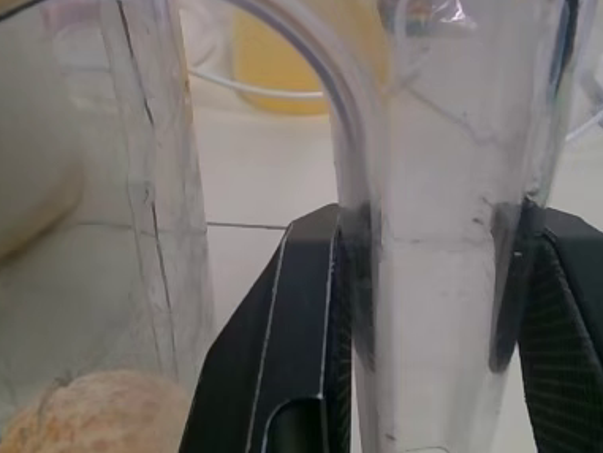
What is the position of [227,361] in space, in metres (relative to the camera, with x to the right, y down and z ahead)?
(-0.007, 0.014, 0.065)

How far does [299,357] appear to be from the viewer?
0.210ft

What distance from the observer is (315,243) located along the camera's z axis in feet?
0.251

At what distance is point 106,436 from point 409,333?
0.070 m

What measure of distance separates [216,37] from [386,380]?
36.9cm

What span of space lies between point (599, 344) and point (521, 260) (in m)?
0.017

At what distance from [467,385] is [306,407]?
1.46 inches

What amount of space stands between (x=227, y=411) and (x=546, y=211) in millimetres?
47

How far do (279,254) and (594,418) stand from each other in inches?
1.47

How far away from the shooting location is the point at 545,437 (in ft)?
0.247

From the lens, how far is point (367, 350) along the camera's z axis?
86 millimetres

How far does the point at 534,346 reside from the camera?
7.8 centimetres

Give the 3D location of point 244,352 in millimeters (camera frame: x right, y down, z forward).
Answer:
(-6, 13, 65)

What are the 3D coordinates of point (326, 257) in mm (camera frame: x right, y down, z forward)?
(3, 4, 74)

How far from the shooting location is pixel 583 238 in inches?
2.94

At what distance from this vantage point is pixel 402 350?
0.085m

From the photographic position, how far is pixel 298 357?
6.4cm

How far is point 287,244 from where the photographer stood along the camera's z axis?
0.076 m
